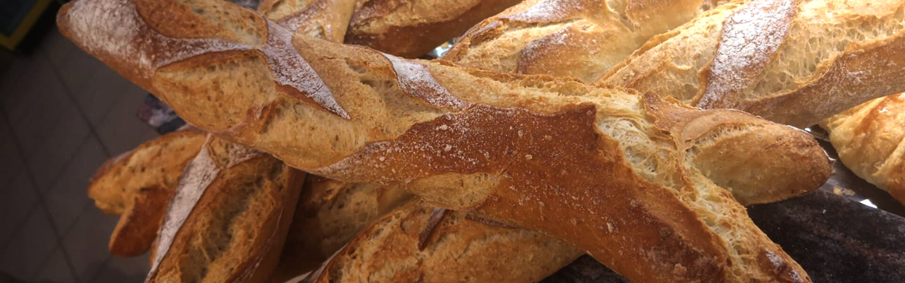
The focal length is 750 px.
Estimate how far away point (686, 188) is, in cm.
26.3
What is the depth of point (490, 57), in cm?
35.1
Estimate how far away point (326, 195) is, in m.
0.374
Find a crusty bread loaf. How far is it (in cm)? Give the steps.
Pixel: (142, 188)
Edge pixels: (110, 250), (179, 130)
Size in the image = sqrt((179 - 110)^2 + (250 - 130)^2) = 138 px
Real size ≈ 8.0 cm
Distance = focal length * real size / size in the image = 750 * 8.0 / 138 = 43.5 cm
